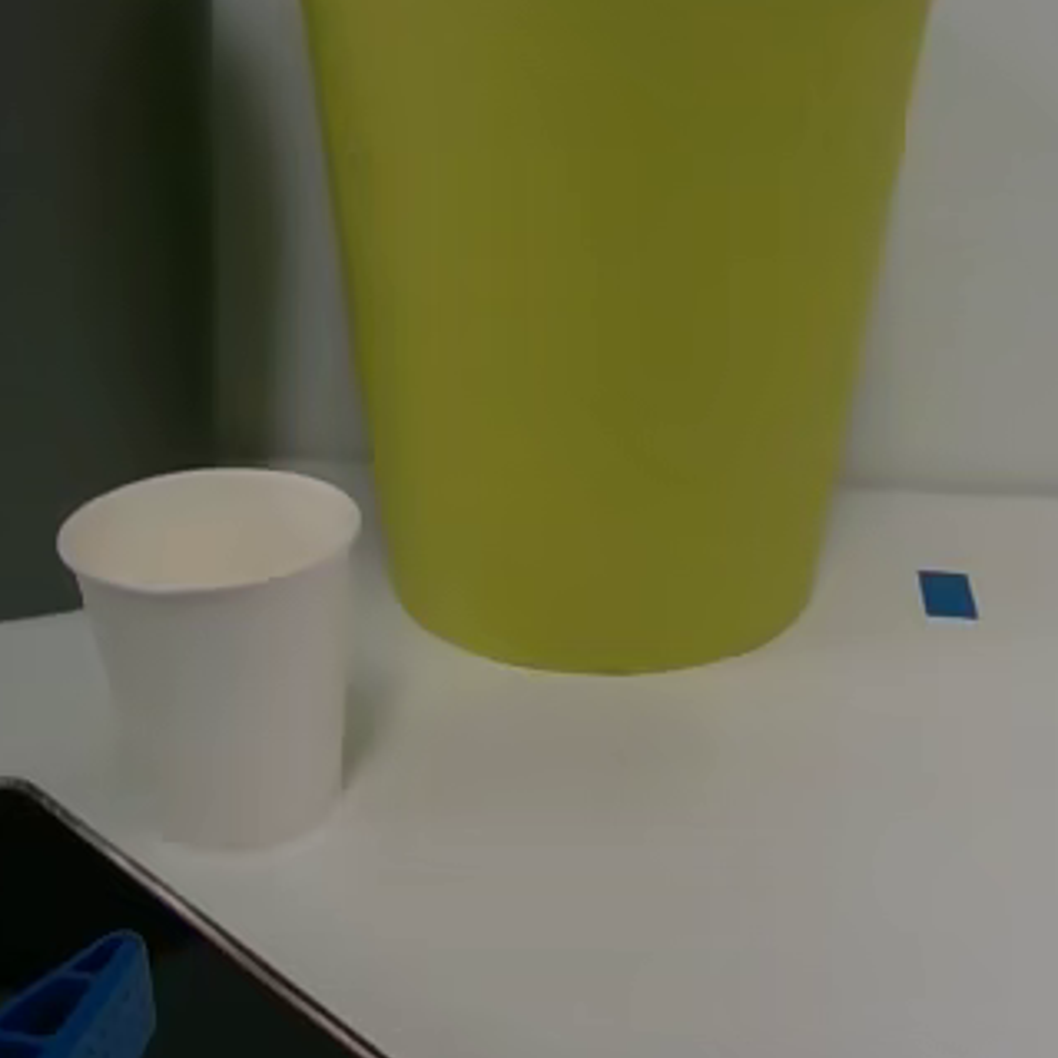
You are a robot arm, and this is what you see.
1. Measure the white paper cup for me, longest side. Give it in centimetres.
9.9 cm.
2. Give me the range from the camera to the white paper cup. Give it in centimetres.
30.0 cm.
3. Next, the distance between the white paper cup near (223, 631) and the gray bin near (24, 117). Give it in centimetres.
18.5 cm.
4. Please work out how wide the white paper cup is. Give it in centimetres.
5.9 cm.
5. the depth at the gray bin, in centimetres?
37.6 cm.
